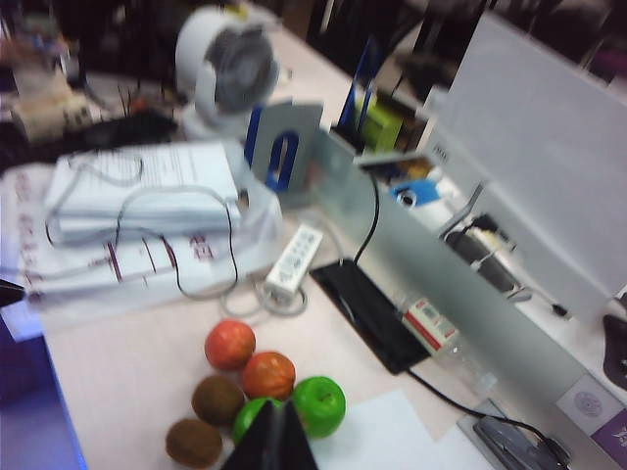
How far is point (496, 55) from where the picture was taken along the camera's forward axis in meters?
0.85

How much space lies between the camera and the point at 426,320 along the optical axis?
0.78m

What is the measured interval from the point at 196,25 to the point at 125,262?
580 millimetres

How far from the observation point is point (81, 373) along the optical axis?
631 millimetres

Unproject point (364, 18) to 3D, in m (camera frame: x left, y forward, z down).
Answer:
(-0.233, 2.278, -1.097)

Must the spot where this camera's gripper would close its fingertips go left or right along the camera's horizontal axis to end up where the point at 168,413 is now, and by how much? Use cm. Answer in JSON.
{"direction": "left", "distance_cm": 19.8}

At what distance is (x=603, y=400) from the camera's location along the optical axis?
2.007ft

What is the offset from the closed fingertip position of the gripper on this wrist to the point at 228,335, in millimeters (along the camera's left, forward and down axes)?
(123, 555, 111)

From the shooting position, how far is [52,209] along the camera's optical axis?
2.478ft

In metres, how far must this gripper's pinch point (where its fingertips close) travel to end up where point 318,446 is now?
0.59

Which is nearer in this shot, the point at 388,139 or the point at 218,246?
the point at 218,246

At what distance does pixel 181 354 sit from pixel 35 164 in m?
0.54

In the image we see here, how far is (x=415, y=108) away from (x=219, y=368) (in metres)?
0.79

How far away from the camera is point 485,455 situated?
674 mm

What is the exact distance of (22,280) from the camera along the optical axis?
0.70 m

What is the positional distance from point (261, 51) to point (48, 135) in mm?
504

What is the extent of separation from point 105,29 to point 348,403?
1.24 m

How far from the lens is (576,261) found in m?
0.75

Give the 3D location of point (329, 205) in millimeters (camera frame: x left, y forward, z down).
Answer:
(-24, 1035, -66)

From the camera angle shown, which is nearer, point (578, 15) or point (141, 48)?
point (141, 48)

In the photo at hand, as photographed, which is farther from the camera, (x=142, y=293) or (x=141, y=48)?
(x=141, y=48)

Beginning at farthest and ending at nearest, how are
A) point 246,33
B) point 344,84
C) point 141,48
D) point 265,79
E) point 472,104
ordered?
point 344,84 → point 141,48 → point 265,79 → point 246,33 → point 472,104

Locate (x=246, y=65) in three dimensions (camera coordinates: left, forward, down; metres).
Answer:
(0.169, 1.039, -0.392)

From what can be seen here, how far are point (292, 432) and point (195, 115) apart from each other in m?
1.13

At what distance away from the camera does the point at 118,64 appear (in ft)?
4.09

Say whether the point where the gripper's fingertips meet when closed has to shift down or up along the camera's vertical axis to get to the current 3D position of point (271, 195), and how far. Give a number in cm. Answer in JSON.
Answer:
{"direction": "up", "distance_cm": 11.5}

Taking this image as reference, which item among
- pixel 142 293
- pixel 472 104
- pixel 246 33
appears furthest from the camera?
pixel 246 33
